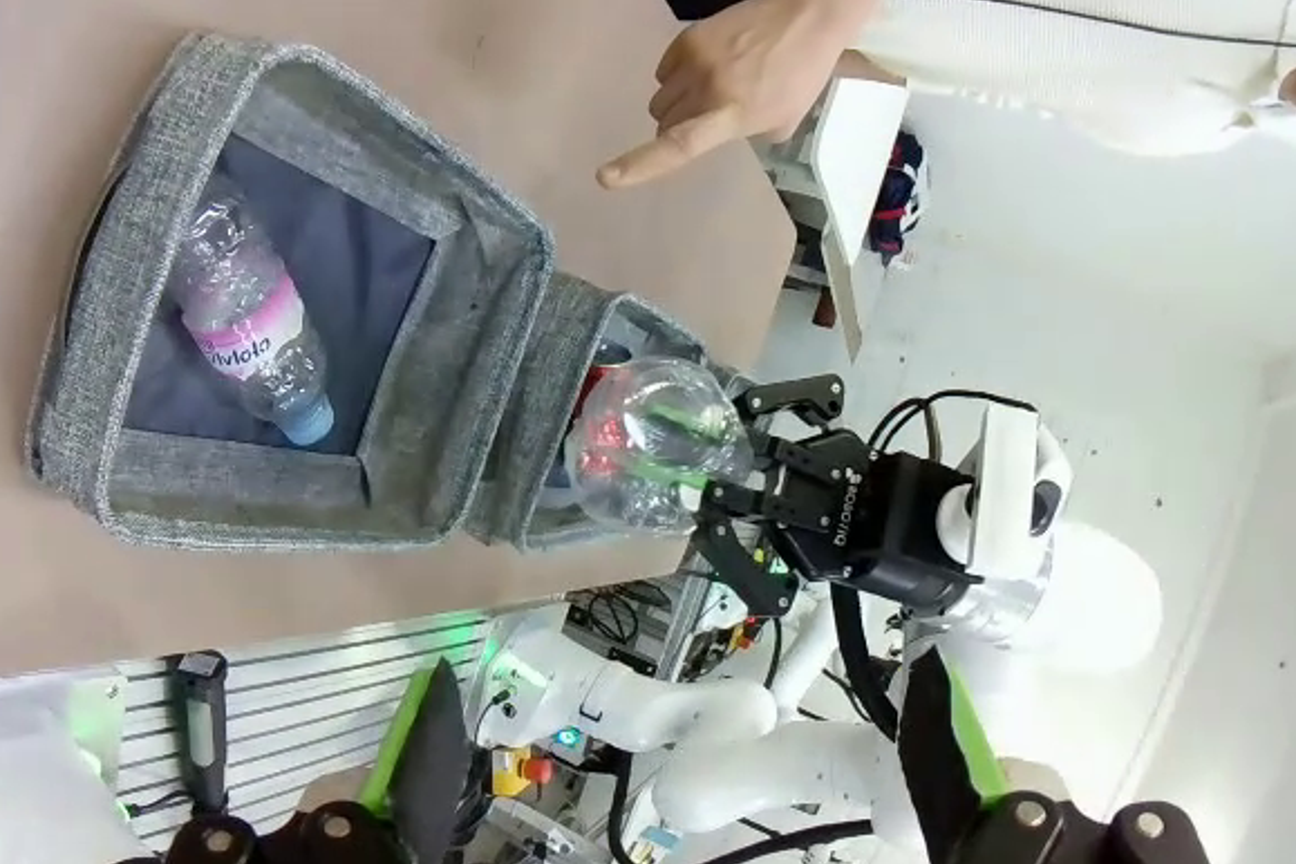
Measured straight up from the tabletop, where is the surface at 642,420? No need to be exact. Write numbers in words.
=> twenty-three centimetres
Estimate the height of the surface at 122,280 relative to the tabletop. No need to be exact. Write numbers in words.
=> six centimetres
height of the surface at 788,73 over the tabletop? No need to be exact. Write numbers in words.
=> twenty-one centimetres
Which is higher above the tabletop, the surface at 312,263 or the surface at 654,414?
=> the surface at 654,414
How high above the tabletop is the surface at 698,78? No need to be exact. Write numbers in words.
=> seventeen centimetres
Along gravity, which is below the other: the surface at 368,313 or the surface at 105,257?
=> the surface at 368,313
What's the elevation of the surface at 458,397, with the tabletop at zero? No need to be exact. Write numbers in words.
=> five centimetres
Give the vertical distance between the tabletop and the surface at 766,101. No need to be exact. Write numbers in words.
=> twenty centimetres
